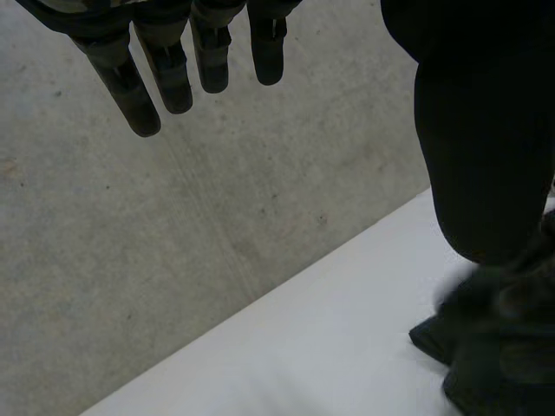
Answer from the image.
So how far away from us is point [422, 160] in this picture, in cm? 86 centimeters
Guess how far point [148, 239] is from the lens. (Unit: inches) 24 inches
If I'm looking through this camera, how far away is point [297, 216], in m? 0.72 meters
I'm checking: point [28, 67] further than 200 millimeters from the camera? yes
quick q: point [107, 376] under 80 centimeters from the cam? yes
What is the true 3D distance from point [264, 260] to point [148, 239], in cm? 23 centimeters
